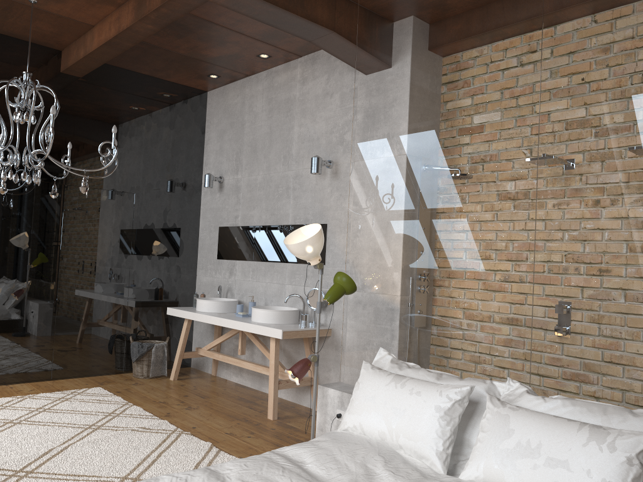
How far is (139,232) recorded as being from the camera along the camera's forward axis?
626 cm

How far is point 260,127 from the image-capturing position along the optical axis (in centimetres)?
597

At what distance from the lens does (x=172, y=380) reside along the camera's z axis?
19.4 feet

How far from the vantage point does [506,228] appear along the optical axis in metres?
3.08

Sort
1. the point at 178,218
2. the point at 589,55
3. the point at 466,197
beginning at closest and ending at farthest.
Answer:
the point at 589,55, the point at 466,197, the point at 178,218

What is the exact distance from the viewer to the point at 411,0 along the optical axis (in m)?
3.69

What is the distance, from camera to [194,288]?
22.1ft

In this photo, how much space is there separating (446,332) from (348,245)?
100 cm

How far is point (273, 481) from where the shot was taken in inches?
91.9

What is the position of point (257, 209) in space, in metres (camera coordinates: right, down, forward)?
(-0.68, -0.33, 5.91)

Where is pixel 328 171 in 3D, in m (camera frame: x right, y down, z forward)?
(0.07, -0.64, 5.12)

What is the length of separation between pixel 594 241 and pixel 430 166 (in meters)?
1.11

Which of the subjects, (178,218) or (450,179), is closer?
(450,179)

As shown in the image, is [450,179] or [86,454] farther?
[86,454]

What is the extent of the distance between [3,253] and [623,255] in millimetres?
5237

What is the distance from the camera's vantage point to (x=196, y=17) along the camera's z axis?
474 cm

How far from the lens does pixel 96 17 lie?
4.85 m

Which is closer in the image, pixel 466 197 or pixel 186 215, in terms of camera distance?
pixel 466 197

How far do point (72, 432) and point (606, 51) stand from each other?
4171mm

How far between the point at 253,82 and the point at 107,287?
2.74 m

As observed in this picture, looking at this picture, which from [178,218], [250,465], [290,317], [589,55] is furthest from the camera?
[178,218]

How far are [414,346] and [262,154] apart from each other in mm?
3139

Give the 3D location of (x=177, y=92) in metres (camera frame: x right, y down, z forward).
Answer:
(-1.70, -1.75, 6.57)
